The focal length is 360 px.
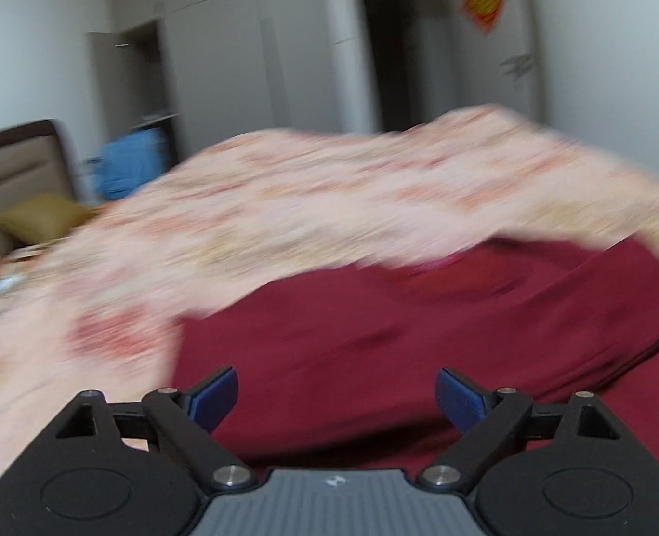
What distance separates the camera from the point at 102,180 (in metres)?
2.112

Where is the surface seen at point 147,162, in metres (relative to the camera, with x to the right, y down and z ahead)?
(-1.259, -0.739, 2.191)

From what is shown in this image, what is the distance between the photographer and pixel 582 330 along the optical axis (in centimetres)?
23.8

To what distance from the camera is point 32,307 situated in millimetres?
438

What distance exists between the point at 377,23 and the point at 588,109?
2.691 meters

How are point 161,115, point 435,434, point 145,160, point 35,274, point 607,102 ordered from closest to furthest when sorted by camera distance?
1. point 435,434
2. point 35,274
3. point 607,102
4. point 145,160
5. point 161,115

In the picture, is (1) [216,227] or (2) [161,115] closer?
(1) [216,227]

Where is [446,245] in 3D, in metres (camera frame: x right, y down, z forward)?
(0.147, -0.029, 0.434)

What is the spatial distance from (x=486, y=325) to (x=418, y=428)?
0.123m

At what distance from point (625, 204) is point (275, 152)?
1.149 meters

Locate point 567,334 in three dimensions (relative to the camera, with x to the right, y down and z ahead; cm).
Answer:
(19.3, 5.2, 24.2)

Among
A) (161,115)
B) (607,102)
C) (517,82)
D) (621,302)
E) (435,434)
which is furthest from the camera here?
(161,115)

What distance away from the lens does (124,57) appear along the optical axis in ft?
7.662

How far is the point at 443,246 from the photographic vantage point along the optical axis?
43.2 centimetres

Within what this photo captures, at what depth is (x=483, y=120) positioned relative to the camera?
1180mm

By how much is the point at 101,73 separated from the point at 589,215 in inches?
121.76

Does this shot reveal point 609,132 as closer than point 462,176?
No

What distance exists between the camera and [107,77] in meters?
2.157

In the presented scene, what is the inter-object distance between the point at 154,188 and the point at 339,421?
1.165 m

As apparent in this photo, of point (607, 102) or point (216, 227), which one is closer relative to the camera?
point (216, 227)

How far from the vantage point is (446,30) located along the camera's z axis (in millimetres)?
2956

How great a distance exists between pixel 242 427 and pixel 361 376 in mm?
90

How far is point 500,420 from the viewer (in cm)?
7.7
